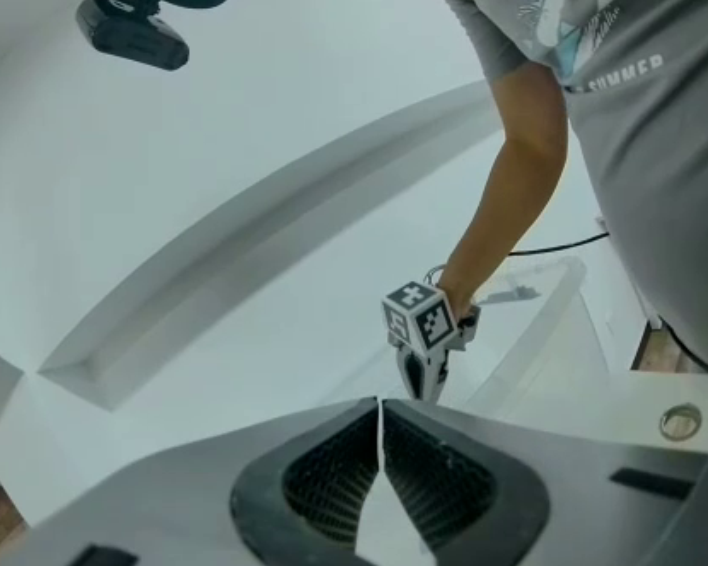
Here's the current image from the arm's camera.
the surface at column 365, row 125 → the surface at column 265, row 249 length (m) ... 0.36
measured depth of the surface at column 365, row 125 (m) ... 0.48
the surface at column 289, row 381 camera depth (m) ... 0.60
